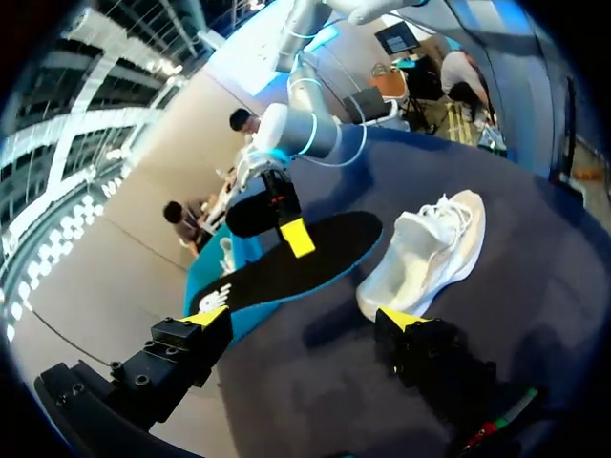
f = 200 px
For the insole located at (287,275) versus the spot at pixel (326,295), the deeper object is the spot at pixel (326,295).
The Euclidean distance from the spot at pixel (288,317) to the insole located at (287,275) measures 0.312 metres.
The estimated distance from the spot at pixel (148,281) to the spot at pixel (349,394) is 2.207 metres.
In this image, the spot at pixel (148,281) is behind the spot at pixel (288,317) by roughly 1.165 metres.
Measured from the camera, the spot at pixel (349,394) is 0.266 metres away.
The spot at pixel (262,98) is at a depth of 1.774 metres.
